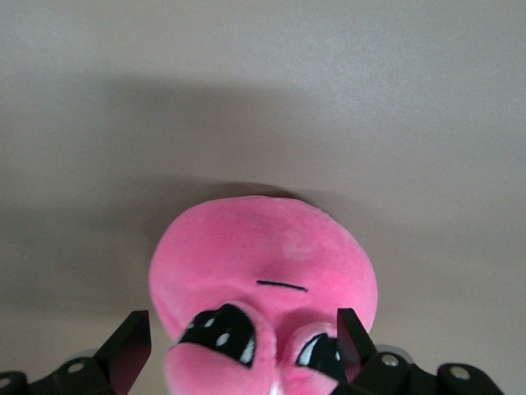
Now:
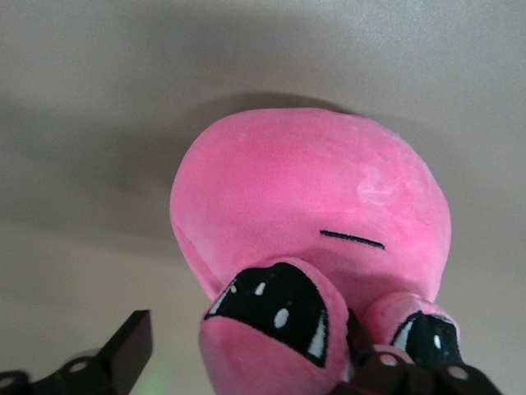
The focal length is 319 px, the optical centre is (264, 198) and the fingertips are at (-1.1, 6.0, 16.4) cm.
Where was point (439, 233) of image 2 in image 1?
[356, 279]
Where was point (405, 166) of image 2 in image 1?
[322, 231]
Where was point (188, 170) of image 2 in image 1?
[162, 247]
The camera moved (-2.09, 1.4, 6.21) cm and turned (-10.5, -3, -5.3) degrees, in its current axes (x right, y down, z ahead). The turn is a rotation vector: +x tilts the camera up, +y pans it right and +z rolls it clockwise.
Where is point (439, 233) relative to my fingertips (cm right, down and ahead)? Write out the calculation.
Same point in image 1: (356, 279)
Lens distortion: small
Corrected for the turn = (356, 279) rotated by (10.5, 3, 5.3) degrees = (366, 228)
Parallax in x = 366 - 439 = -73 px
Pixels from centre = 366 - 264 = 102 px
Depth = (focal length · move right - pixels from centre · move ahead) / parallax = (319 · (-2.09) - 102 · 6.21) / (-73) = (-666.71 - 633.42) / (-73) = -1300.13 / (-73) = 17.8 cm
Right of the camera = (x - centre x) · depth / focal length = (439 - 264) · 17.8 / 319 = 9.8 cm
Down from the camera = (y - centre y) · depth / focal length = (233 - 198) · 17.8 / 319 = 2.0 cm
Offset = (right, down, depth) - fingertips = (9.8, 2.0, 17.8) - (-1.1, 6.0, 16.4) = (10.9, -4.0, 1.4) cm
Between the fingers? no
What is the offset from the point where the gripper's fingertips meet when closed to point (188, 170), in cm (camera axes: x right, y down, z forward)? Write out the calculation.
Same point in image 1: (162, 247)
Lens distortion: small
Corrected for the turn = (162, 247) rotated by (10.5, 3, 5.3) degrees = (180, 179)
Parallax in y = 179 - 170 = 9 px, too small to triangulate
Estimated depth ≈ 19.9 cm
Right of the camera = (x - centre x) · depth / focal length = (188 - 264) · 19.9 / 319 = -4.7 cm
Down from the camera = (y - centre y) · depth / focal length = (170 - 198) · 19.9 / 319 = -1.7 cm
Offset = (right, down, depth) - fingertips = (-4.7, -1.7, 19.9) - (-1.1, 6.0, 16.4) = (-3.6, -7.7, 3.5) cm
Between the fingers? no
